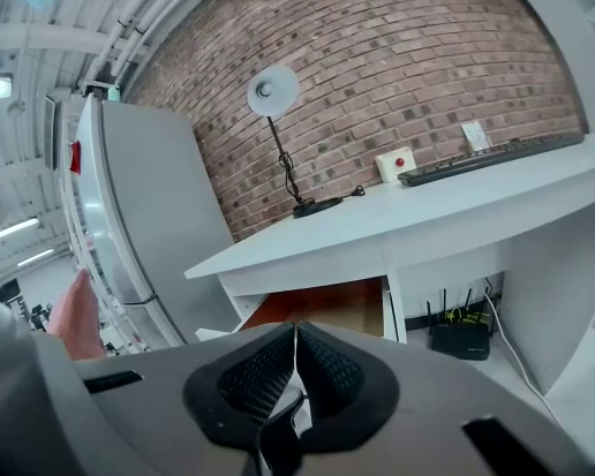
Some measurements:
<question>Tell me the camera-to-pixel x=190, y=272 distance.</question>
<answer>28.1 centimetres.</answer>
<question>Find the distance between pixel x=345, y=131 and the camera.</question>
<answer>61.9 centimetres.</answer>
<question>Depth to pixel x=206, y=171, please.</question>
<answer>90.0 centimetres.</answer>
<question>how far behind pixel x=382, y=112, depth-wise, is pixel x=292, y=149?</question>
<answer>16.6 centimetres.</answer>
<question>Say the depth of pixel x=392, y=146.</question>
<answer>57.8 centimetres.</answer>
